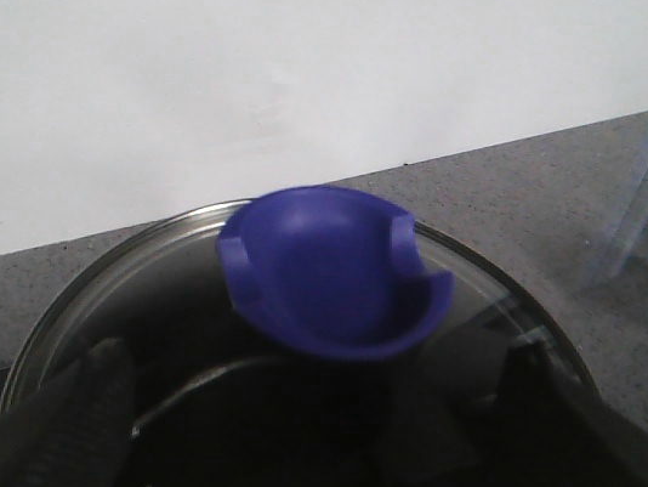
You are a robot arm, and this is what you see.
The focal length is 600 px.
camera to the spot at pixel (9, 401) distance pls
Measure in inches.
6.5 in

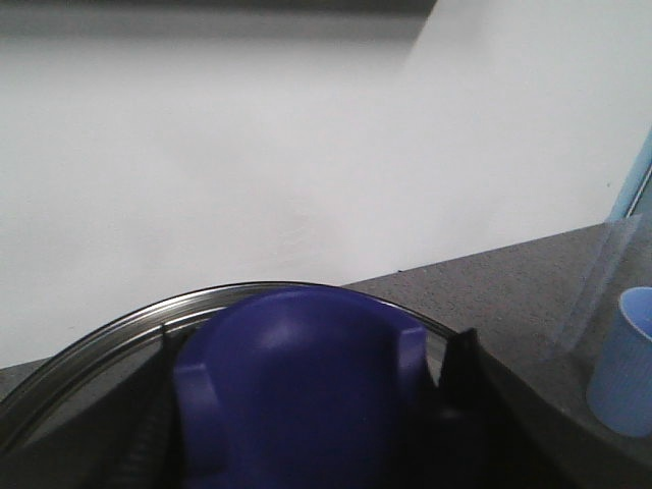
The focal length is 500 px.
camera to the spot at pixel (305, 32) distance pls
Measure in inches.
14.5 in

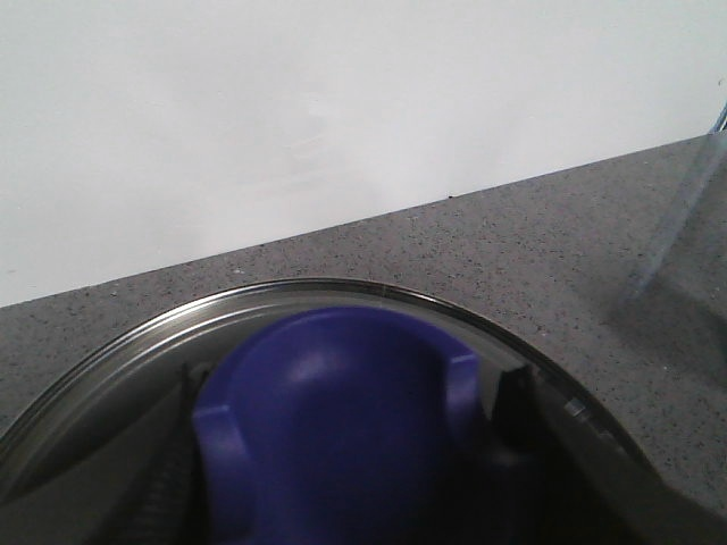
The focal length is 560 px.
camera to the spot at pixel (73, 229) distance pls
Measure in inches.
13.4 in

